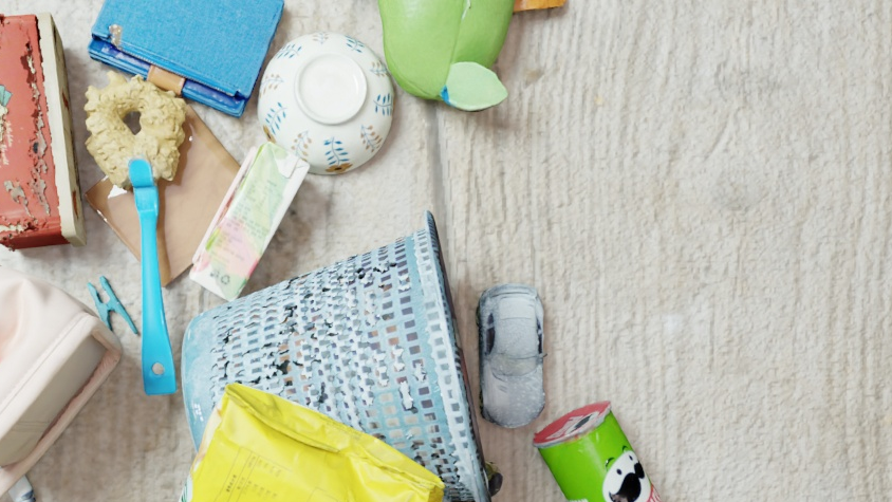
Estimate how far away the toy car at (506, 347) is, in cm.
80.6
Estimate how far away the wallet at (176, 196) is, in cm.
78.9
